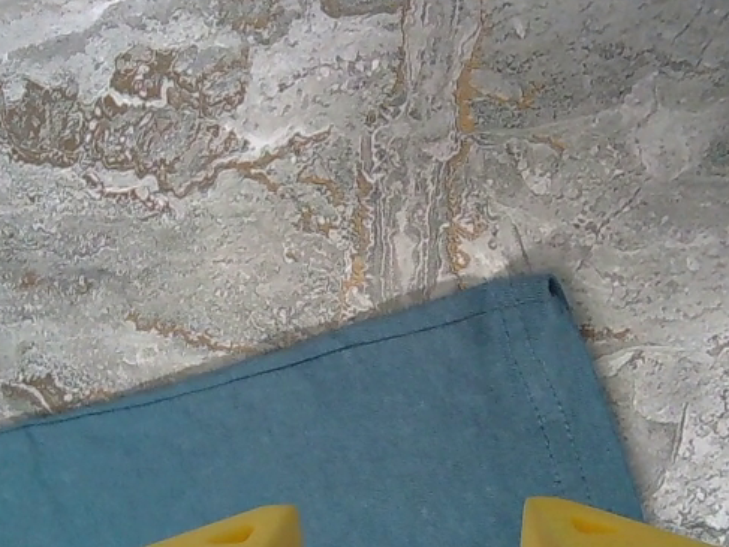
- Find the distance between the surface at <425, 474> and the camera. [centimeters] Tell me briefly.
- Approximately 16.0 cm.
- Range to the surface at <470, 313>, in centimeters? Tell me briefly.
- About 15.3 cm.
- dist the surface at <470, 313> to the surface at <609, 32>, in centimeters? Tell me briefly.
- 7.5 cm
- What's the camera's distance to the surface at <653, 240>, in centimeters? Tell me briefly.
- 13.5 cm or so.
